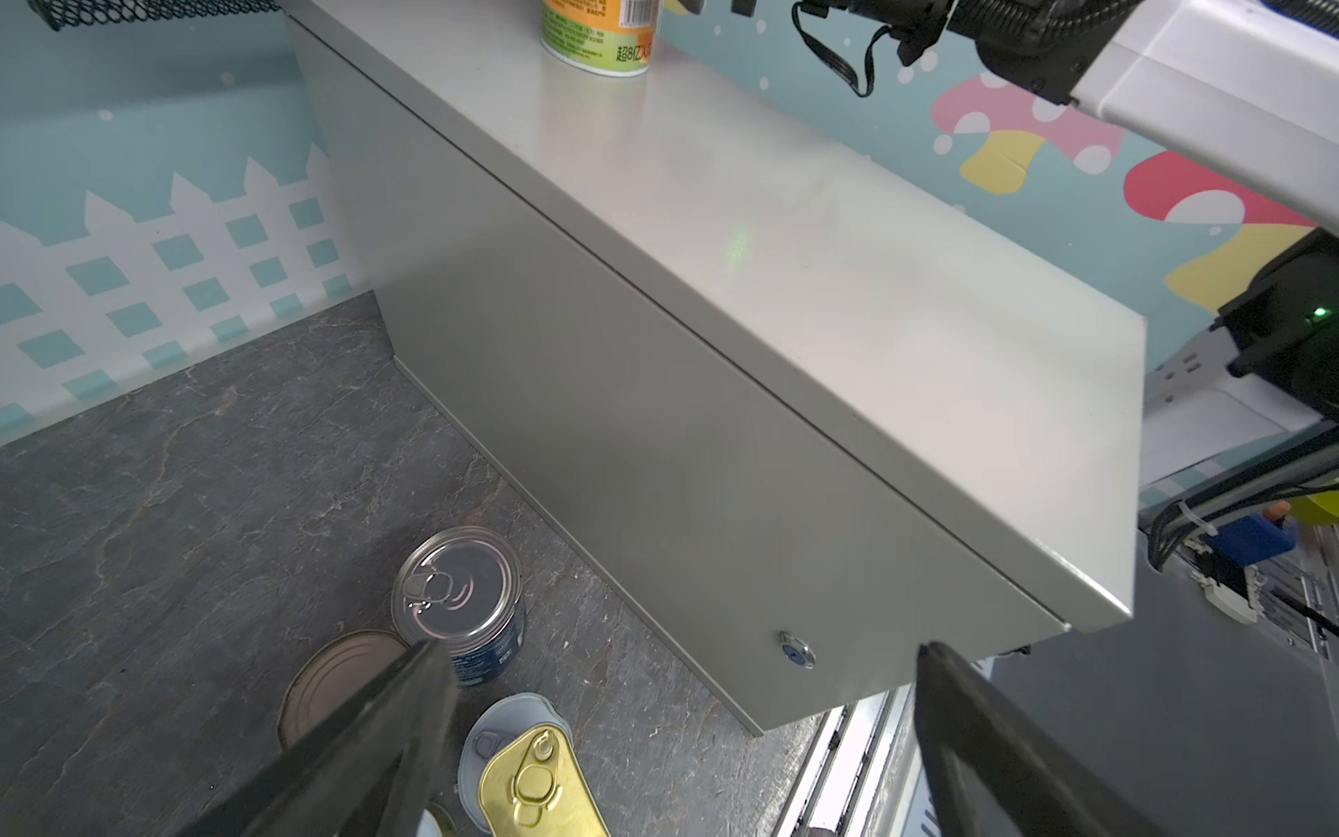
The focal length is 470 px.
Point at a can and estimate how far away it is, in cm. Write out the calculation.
Pixel: (597, 33)
Edges: (542, 38), (653, 38)
Size in pixels = 653 - 542 = 111 px
True size ≈ 7.2 cm
Distance from the camera = focal length · true size / size in pixels = 470 · 7.2 / 111 = 30.5 cm
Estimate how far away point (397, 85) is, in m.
0.26
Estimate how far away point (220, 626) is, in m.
0.38
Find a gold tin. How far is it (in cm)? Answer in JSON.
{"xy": [537, 800], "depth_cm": 27.3}
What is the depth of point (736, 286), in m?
0.20
